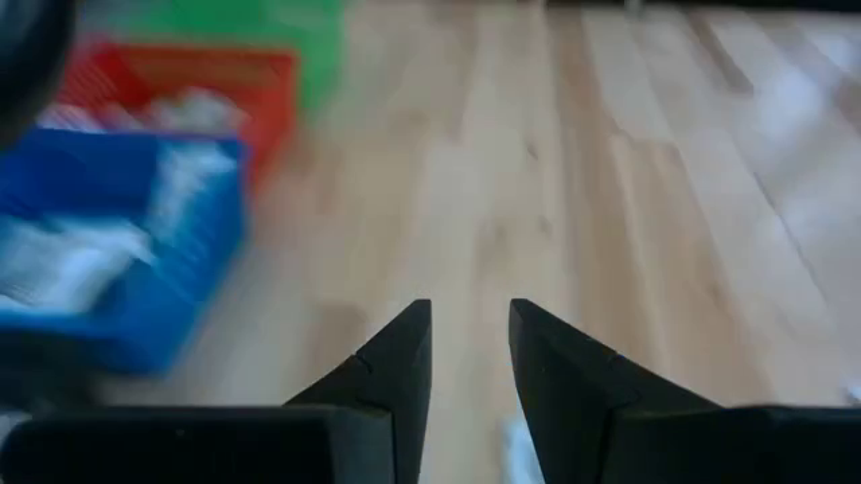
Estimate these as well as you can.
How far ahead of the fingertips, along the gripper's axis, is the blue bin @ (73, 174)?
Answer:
143 millimetres
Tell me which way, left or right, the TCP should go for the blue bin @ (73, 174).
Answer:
left
